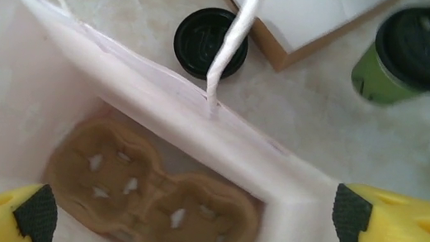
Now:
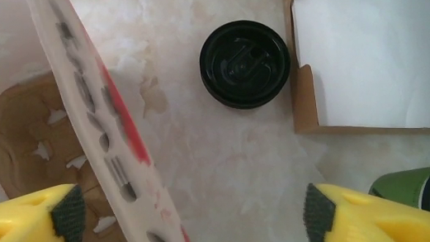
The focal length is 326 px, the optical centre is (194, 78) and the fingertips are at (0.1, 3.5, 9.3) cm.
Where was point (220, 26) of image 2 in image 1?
[178, 28]
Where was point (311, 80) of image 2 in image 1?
[264, 26]
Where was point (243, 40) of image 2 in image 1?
[199, 28]
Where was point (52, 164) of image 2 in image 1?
[113, 198]
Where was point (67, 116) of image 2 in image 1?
[103, 157]
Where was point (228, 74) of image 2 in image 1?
[205, 57]
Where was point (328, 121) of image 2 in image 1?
[293, 47]
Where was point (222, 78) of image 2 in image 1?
[203, 62]
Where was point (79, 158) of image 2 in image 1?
[130, 181]
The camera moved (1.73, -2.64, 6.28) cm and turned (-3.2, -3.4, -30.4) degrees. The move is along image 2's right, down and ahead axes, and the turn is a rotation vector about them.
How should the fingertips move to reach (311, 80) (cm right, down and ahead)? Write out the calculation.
Match in image 1: (264, 26)
Lens distortion: small
Without the rotation = (264, 26) rotated by (3.2, 3.4, 30.4) degrees = (306, 56)
Disparity in y = 56 − 80 = -24 px
Pixels from centre = 56 − 78 = -22 px
Depth = (focal length × move down − pixels from centre × move ahead) / disparity = (326 × (-2.64) − (-22) × 6.28) / (-24) = (-860.64 − (-138.16)) / (-24) = -722.48 / (-24) = 30.1 cm
Right of the camera = (x − centre x) × depth / focal length = (311 − 194) × 30.1 / 326 = 10.8 cm
Down from the camera = (y − centre y) × depth / focal length = (80 − 78) × 30.1 / 326 = 0.2 cm
Offset = (right, down, depth) − fingertips = (10.8, 0.2, 30.1) − (0.1, 3.5, 9.3) = (10.7, -3.3, 20.8) cm
Between the fingers? no
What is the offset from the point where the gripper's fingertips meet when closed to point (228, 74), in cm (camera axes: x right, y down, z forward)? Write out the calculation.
Match in image 1: (205, 57)
Lens distortion: small
Without the rotation = (205, 57) rotated by (3.2, 3.4, 30.4) degrees = (238, 53)
Disparity in y = 53 − 74 = -21 px
Pixels from centre = 53 − 78 = -25 px
Depth = (focal length × move down − pixels from centre × move ahead) / disparity = (326 × (-2.64) − (-25) × 6.28) / (-21) = (-860.64 − (-157)) / (-21) = -703.64 / (-21) = 33.5 cm
Right of the camera = (x − centre x) × depth / focal length = (228 − 194) × 33.5 / 326 = 3.5 cm
Down from the camera = (y − centre y) × depth / focal length = (74 − 78) × 33.5 / 326 = -0.4 cm
Offset = (right, down, depth) − fingertips = (3.5, -0.4, 33.5) − (0.1, 3.5, 9.3) = (3.4, -3.9, 24.2) cm
Between the fingers? no
